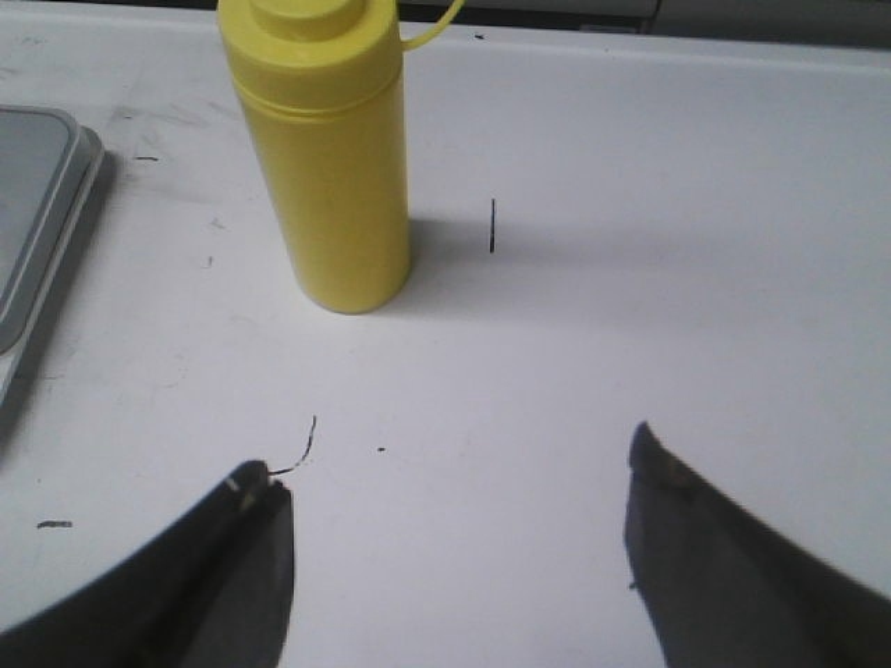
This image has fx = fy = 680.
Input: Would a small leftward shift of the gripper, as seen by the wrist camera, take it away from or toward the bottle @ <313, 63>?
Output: Toward
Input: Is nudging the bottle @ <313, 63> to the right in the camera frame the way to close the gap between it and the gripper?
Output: Yes
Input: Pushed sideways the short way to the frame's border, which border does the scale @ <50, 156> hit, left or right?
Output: Left
